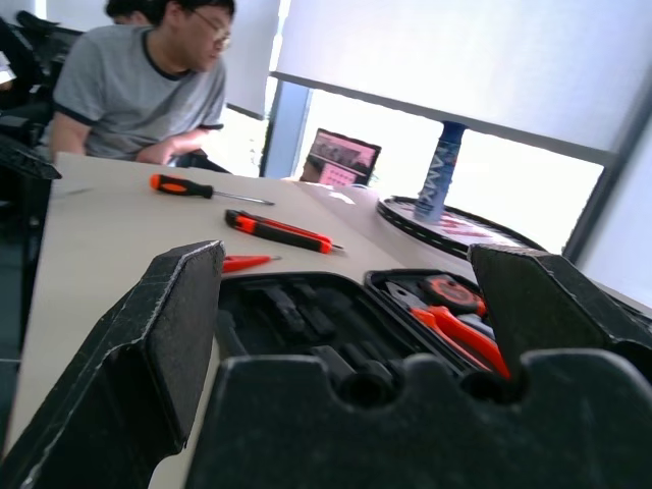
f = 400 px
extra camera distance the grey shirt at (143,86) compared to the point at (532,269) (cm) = 103
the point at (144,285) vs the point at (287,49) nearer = point at (144,285)
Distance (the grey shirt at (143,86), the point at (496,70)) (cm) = 91
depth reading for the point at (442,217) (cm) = 67
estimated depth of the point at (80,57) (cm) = 102
